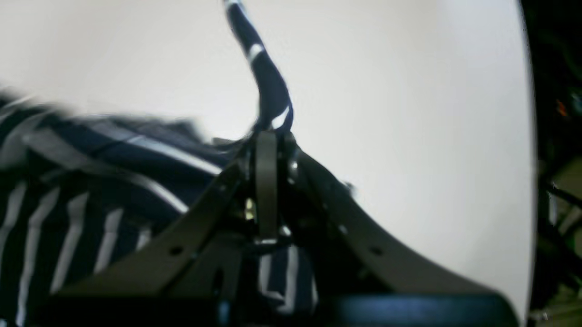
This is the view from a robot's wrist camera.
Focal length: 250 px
Quick one: depth of the point at x=374, y=106? Report lengths in inches. A rough figure will do. Number only. -> 12
please estimate depth for the point at x=453, y=29
Report lengths in inches. A rough figure will do. Number only. -> 14
At what distance from the camera does the point at x=423, y=63 appear? Report lengths in inches. A rough figure will do. Number only. -> 13
Could you estimate how far the point at x=436, y=114 is from the camera? Report lengths in inches. A rough figure will do. Number only. -> 13
What's the distance from my viewpoint to the point at x=221, y=205? Report lengths in inches. A rough figure will do. Number only. -> 3
